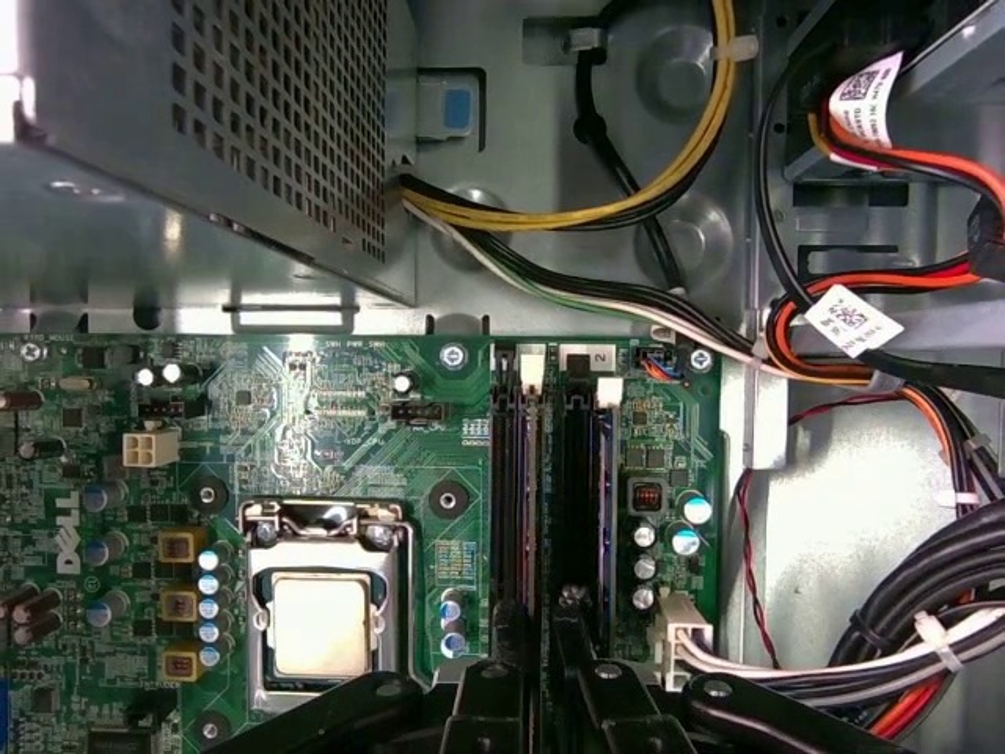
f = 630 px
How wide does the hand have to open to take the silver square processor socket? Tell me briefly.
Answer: Maybe 1.2 inches.
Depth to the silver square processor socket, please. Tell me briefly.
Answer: Around 7.3 inches.
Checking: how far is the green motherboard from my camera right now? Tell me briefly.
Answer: 7.2 inches.
